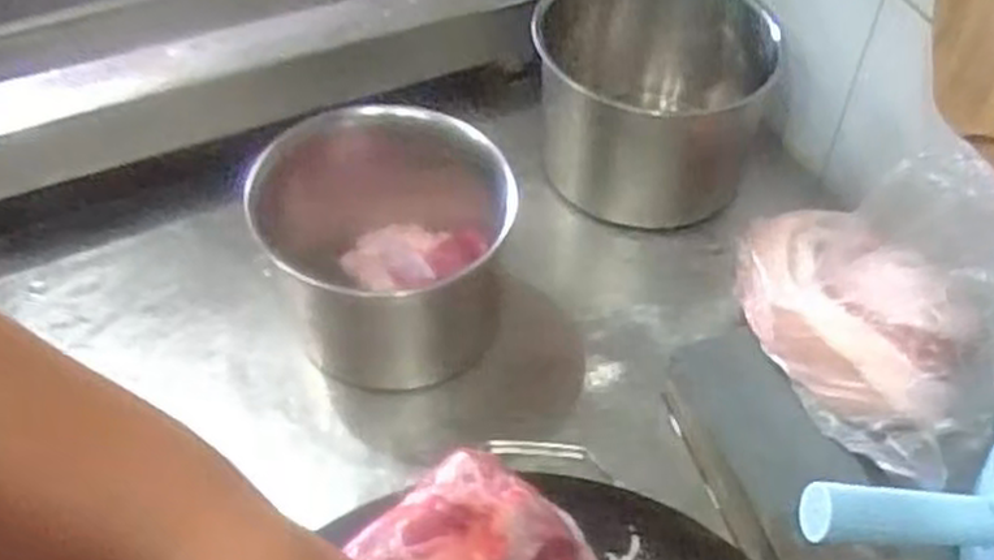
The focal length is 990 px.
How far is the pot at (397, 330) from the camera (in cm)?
65.6
